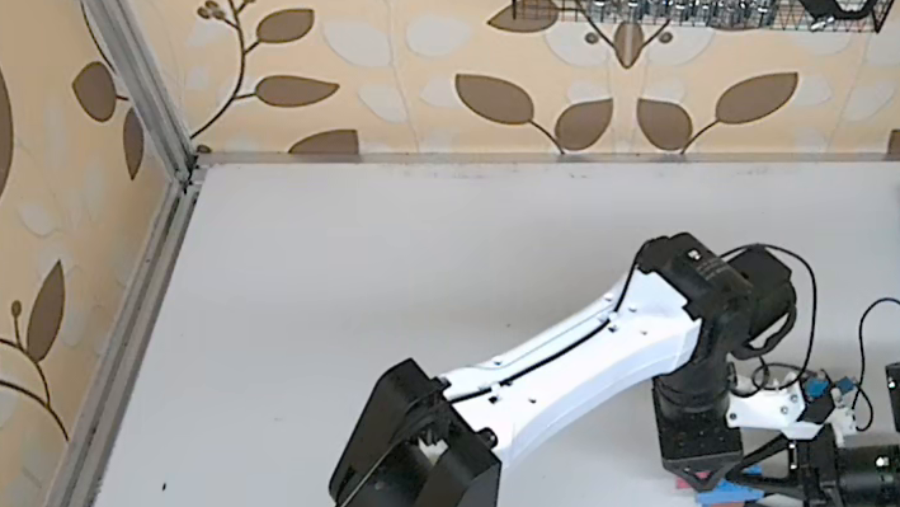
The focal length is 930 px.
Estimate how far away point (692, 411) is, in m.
0.746
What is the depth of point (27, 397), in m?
0.950
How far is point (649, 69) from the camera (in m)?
1.152
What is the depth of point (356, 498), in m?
0.571
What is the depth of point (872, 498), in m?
0.817
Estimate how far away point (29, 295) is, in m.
0.951
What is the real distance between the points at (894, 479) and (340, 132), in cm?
81.1
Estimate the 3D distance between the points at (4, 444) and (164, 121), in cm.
46.5
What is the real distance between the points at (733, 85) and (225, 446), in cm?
72.8
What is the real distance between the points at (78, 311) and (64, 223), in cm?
9.8
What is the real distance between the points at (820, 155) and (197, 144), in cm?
84.3
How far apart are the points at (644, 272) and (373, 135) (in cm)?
69.5
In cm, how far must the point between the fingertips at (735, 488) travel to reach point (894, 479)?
14.8
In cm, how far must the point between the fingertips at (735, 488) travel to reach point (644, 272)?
33.6
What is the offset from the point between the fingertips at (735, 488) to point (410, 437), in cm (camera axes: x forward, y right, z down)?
-28.6, -25.9, -10.5
